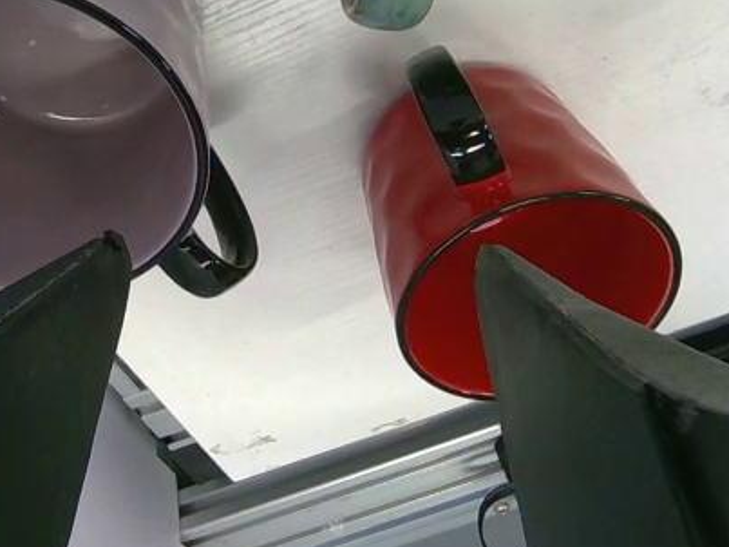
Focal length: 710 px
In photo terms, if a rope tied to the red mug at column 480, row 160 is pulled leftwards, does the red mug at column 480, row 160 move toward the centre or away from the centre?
toward the centre

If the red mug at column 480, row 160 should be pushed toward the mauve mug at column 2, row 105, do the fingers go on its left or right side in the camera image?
right

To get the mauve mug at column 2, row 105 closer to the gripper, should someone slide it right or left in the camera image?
right

